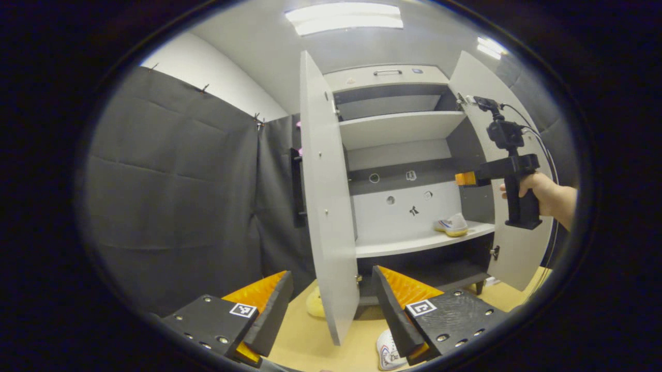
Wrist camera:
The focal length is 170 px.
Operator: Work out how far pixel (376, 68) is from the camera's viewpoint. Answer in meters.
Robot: About 0.523 meters from the camera.
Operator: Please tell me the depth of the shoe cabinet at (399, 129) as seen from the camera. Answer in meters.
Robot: About 0.550 meters from the camera.
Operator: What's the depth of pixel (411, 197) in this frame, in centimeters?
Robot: I'd estimate 60.8 centimeters.
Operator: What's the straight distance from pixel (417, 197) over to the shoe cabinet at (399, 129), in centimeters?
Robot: 31.1 centimeters or so.
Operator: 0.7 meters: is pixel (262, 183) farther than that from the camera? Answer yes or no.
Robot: yes
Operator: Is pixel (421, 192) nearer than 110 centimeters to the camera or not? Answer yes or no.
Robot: yes
